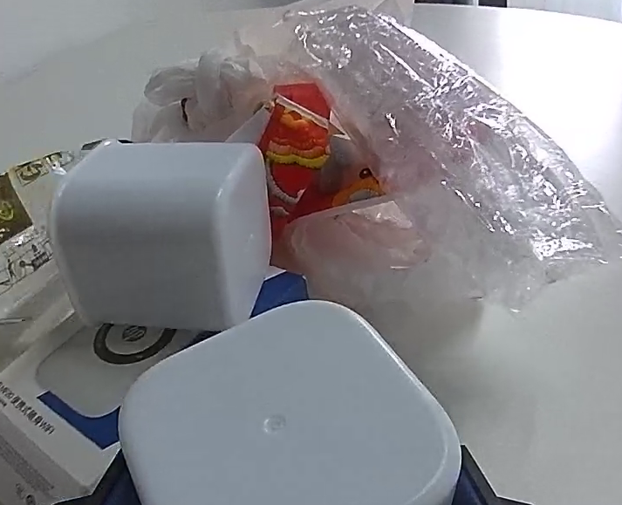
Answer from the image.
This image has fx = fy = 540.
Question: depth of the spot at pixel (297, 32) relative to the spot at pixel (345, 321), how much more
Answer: 0.098 meters

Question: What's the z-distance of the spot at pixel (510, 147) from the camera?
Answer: 0.163 meters

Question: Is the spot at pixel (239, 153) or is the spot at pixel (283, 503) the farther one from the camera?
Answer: the spot at pixel (239, 153)

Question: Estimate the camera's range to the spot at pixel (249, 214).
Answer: 0.171 meters

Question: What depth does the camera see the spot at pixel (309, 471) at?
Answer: 0.081 meters

